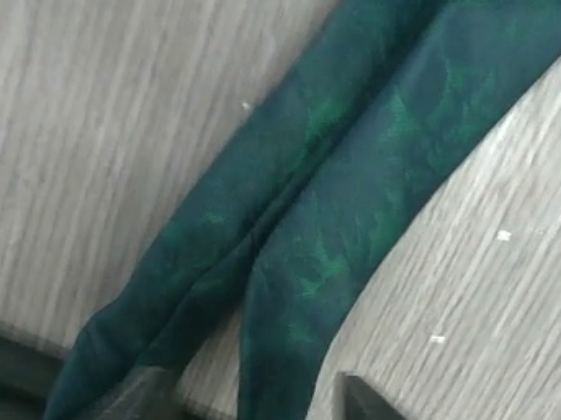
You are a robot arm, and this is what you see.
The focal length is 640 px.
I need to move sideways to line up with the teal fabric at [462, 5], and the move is 4.9 cm right.
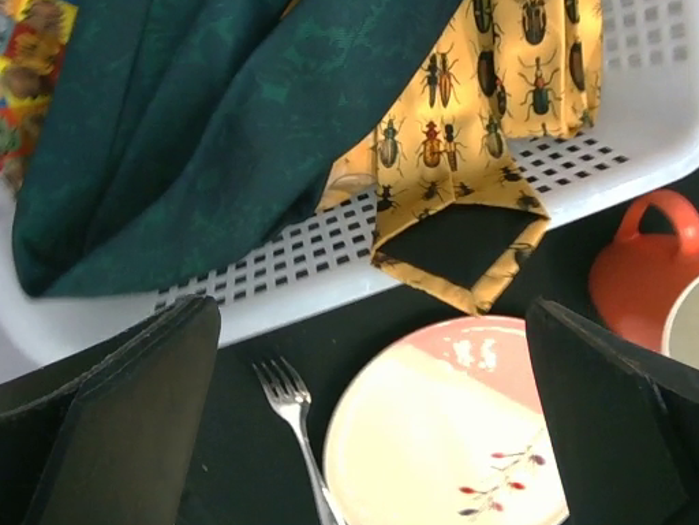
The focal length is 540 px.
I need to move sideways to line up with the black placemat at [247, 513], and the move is 9.6 cm left.
